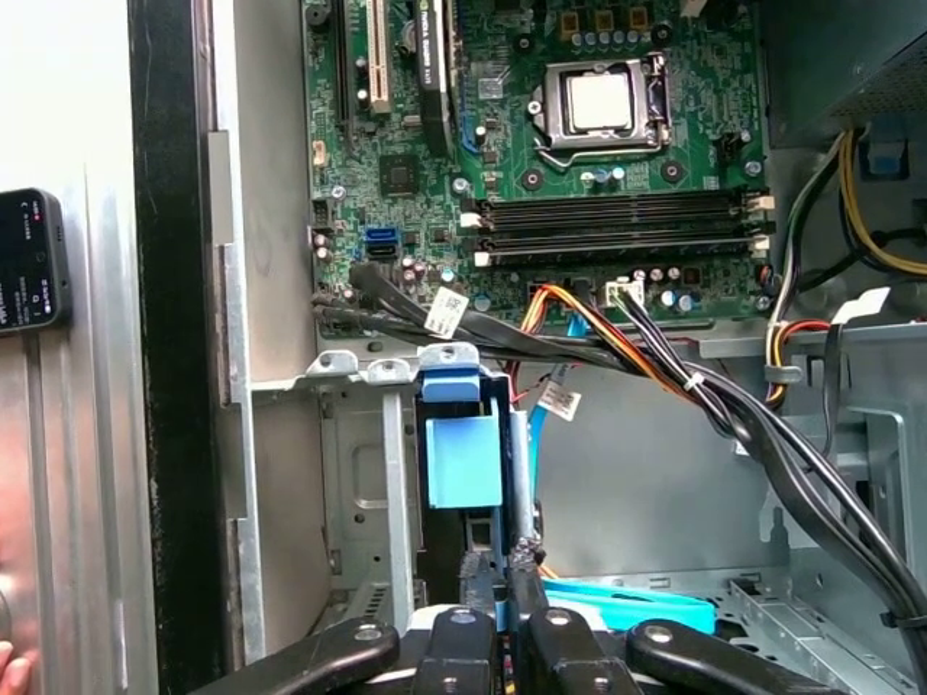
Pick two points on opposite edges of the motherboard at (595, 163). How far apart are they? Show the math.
Actual size ≈ 24.3 cm
Edges: (310, 163), (764, 163)
Apparent size = 764 - 310 = 454 px
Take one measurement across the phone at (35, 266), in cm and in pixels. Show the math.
Actual size ≈ 7.9 cm
Edges: (35, 188), (35, 329)
Apparent size = 329 - 188 = 141 px
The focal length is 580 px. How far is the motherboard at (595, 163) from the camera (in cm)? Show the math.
Distance from the camera = focal length × actual size / apparent size = 580 × 24.3 / 454 = 31.0 cm
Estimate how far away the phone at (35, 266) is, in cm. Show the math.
Distance from the camera = focal length × actual size / apparent size = 580 × 7.9 / 141 = 32.5 cm
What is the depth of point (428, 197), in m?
0.309
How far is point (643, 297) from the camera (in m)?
0.283
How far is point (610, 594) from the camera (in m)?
0.195
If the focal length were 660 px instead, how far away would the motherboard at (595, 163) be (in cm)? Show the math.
Distance from the camera = focal length × actual size / apparent size = 660 × 24.3 / 454 = 35.3 cm
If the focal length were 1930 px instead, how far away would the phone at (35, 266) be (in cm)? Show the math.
Distance from the camera = focal length × actual size / apparent size = 1930 × 7.9 / 141 = 108.1 cm
